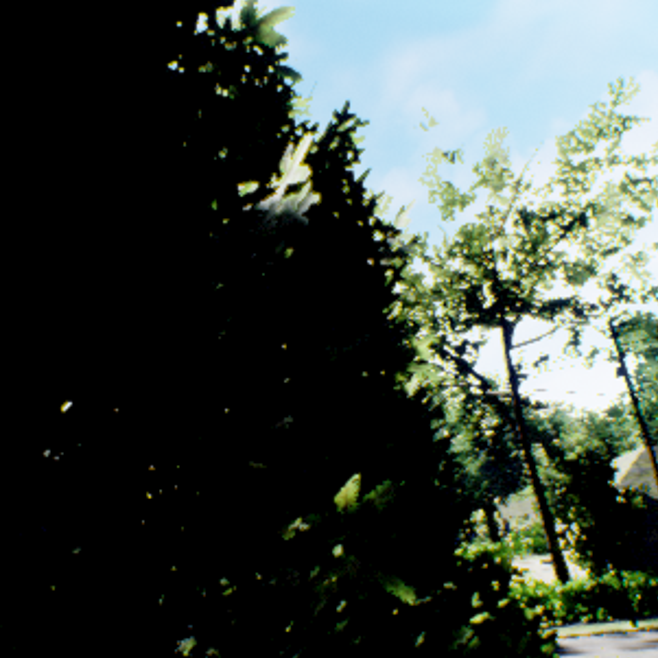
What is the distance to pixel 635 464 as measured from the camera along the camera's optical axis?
47.3 meters

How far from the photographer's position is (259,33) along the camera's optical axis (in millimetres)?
3571

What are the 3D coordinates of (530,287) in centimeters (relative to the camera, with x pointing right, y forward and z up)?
(938, 3735, 190)

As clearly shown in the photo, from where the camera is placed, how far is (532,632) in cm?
634

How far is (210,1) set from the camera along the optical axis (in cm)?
273

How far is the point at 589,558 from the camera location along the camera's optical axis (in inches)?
1202

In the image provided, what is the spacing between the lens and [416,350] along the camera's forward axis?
9132mm

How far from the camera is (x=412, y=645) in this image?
7.12 feet

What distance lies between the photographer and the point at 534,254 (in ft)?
118

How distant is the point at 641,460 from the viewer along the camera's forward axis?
156ft
